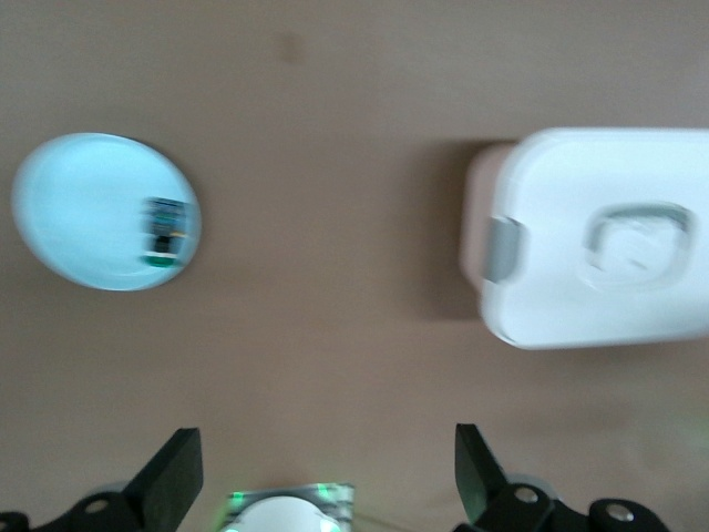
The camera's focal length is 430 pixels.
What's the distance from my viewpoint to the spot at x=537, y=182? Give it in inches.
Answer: Roughly 17.0 inches
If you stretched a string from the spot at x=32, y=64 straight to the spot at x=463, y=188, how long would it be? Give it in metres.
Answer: Roughly 0.509 metres
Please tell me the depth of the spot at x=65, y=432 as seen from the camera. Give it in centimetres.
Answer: Roughly 60.3 centimetres
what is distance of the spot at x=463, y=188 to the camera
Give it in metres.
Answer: Roughly 0.568 metres
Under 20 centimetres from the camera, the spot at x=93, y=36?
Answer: No
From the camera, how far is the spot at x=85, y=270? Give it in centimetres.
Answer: Roughly 52.3 centimetres
